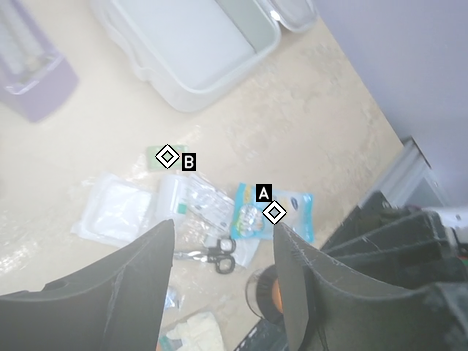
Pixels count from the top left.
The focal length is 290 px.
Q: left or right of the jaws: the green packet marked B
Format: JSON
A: {"answer": "left"}
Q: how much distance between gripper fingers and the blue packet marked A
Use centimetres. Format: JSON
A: {"answer_cm": 36.6}
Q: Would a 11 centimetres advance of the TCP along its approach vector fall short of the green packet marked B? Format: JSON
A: {"answer": true}
